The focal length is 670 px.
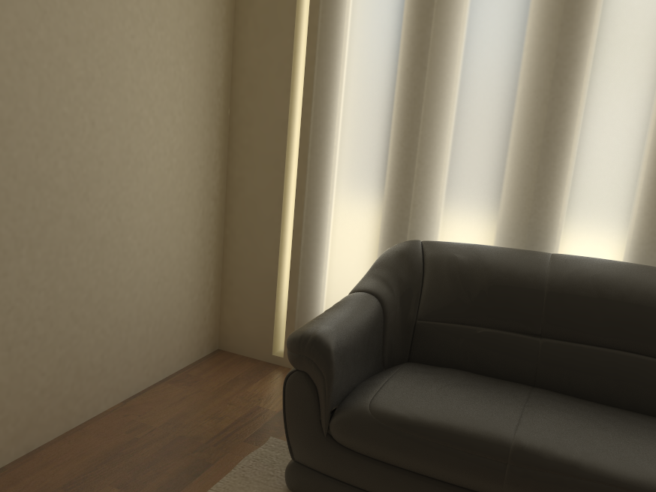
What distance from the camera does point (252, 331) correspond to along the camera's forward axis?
145 inches

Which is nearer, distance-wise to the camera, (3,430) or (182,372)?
(3,430)

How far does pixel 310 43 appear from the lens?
3.26 m

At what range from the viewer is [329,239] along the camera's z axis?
3371 millimetres

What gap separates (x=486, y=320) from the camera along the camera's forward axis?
2.66 meters

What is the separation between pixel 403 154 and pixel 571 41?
2.82ft

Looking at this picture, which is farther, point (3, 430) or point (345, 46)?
point (345, 46)

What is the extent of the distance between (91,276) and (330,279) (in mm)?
1180

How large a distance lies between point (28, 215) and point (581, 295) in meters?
2.08

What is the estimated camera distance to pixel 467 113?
2.98m

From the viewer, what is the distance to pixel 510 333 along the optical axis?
263 cm

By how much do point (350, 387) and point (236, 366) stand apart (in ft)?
4.13

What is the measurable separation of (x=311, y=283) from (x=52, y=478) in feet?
4.99

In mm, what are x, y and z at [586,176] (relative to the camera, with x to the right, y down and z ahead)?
(1096, -296, 2819)

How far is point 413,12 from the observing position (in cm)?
301

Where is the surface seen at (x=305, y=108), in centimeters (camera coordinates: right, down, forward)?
(-11, -68, 332)

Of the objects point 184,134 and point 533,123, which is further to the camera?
point 184,134

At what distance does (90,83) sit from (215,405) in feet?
5.02

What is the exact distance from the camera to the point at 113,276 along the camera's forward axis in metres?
2.90

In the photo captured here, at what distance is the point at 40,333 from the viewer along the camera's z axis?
8.43ft

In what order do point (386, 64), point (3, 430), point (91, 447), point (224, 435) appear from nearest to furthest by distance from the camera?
1. point (3, 430)
2. point (91, 447)
3. point (224, 435)
4. point (386, 64)

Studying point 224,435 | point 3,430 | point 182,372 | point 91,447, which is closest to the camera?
point 3,430

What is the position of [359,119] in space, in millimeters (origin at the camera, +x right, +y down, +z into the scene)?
(153, -606, 3197)
